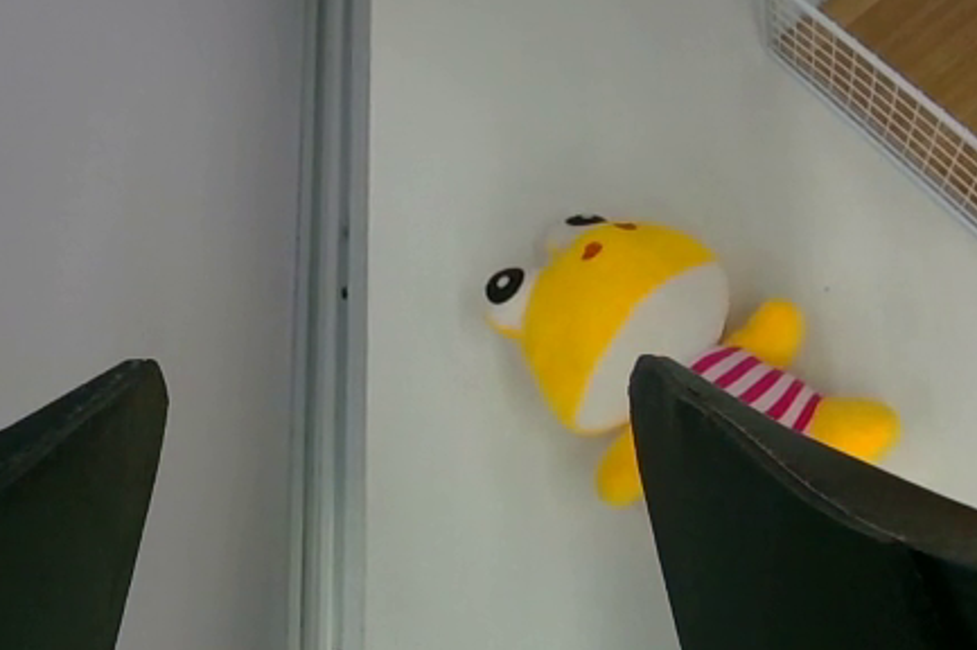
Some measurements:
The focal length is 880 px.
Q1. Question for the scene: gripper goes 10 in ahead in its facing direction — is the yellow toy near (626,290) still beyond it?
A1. No.

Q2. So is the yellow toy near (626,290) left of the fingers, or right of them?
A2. Easy: right.

